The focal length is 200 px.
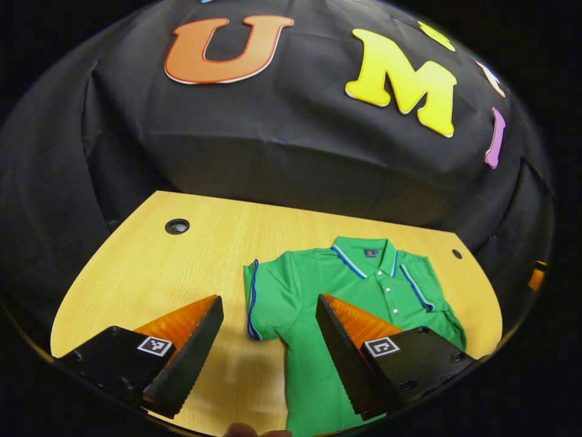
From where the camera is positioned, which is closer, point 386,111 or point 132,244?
point 132,244

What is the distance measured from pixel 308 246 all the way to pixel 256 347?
239 mm

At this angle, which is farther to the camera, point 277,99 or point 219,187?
point 219,187

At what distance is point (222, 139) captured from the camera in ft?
1.225

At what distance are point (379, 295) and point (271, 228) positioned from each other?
10.41 inches

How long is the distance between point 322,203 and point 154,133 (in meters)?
0.472

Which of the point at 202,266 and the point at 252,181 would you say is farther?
the point at 252,181

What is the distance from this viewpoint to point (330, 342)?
10.1cm

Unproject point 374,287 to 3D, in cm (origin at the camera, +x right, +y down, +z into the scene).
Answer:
(15.4, 14.1, 30.9)

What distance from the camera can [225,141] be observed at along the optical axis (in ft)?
1.235

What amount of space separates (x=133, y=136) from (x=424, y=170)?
0.767 metres

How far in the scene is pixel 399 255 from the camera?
403mm

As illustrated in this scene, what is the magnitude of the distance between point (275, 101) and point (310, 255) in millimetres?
359

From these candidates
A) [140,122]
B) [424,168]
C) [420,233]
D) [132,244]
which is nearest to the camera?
[132,244]

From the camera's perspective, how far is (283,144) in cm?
39.0

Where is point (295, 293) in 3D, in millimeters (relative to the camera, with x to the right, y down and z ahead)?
(9, 129, 275)

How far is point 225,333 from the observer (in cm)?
19.4

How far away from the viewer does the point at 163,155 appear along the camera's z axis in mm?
377

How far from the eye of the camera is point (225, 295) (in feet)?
0.802

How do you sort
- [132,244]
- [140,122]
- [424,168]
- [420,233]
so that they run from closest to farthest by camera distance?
[132,244]
[140,122]
[424,168]
[420,233]

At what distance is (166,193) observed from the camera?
435 millimetres

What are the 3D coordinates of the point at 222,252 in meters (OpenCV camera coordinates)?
(-0.119, 0.068, 0.317)

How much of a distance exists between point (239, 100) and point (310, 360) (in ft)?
1.704
